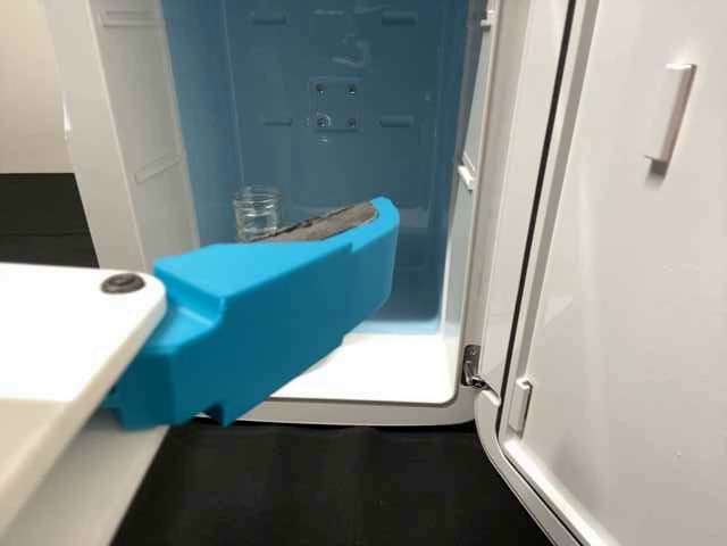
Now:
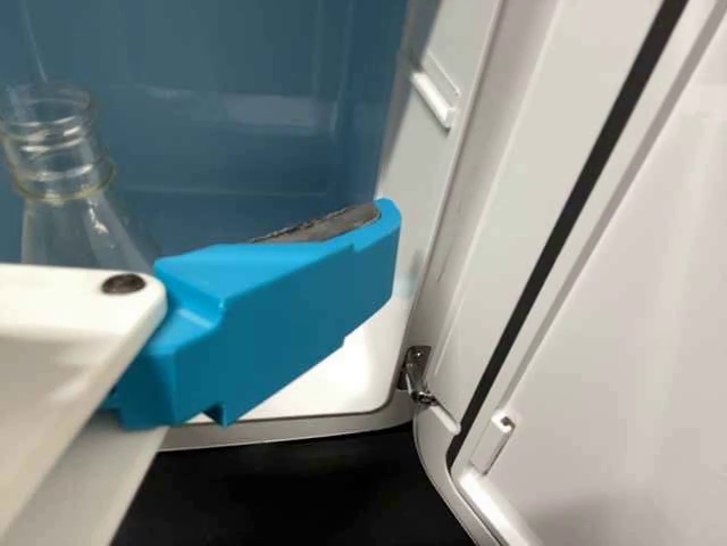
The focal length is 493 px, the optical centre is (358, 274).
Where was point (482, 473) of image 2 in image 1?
[519, 436]
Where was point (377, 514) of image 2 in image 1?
[446, 478]
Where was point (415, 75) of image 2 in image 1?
[460, 168]
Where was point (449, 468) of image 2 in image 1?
[497, 437]
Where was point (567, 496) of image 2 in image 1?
[567, 429]
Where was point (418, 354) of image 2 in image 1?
[473, 353]
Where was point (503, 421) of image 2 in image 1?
[524, 383]
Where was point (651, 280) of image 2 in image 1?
[576, 255]
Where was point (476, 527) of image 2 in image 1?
[519, 484]
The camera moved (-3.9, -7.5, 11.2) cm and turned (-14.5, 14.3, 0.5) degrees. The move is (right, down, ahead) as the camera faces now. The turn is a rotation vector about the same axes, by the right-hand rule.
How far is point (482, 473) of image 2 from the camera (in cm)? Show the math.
Same point in image 1: (519, 436)
Lens distortion: small
With the camera's turn undone = (519, 436) rotated by (14.5, -14.3, -0.5) degrees = (387, 300)
Parallax in y = 300 - 473 = -173 px
Pixels from centre = 300 - 274 = 26 px
Depth = (focal length * move down - pixels from centre * move ahead) / parallax = (493 * (-7.5) - 26 * 11.2) / (-173) = (-3697.5 - 291.2) / (-173) = -3988.7 / (-173) = 23.1 cm
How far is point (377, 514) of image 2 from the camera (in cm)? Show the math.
Same point in image 1: (446, 478)
Lens distortion: small
With the camera's turn undone = (446, 478) rotated by (14.5, -14.3, -0.5) degrees = (321, 341)
Parallax in y = 341 - 514 = -173 px
Pixels from centre = 341 - 274 = 67 px
Depth = (focal length * move down - pixels from centre * move ahead) / parallax = (493 * (-7.5) - 67 * 11.2) / (-173) = (-3697.5 - 750.4) / (-173) = -4447.9 / (-173) = 25.7 cm
